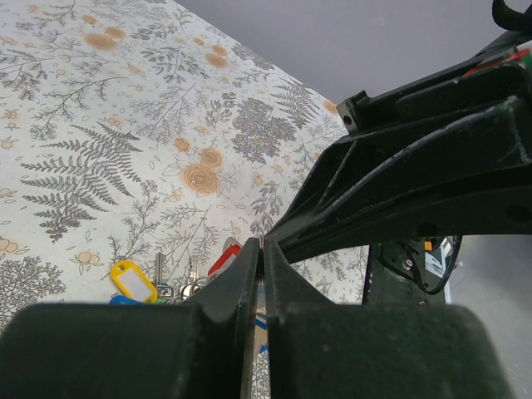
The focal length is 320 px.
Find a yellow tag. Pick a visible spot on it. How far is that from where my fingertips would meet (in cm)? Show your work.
Where the fingertips would meet: at (259, 244), depth ≈ 14.9 cm
Yellow tag: at (128, 278), depth ≈ 27.4 cm
Ahead = object depth - fingertip depth = 27.4 - 14.9 = 12.5 cm
Right of the fingertips ≈ -11.5 cm
Down from the fingertips ≈ 4.5 cm
Straight-line distance = √(ahead² + right² + down²) = √(12.5² + (-11.5)² + 4.5²) = 17.6 cm
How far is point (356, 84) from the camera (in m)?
0.677
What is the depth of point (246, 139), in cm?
46.3
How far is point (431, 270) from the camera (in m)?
0.460
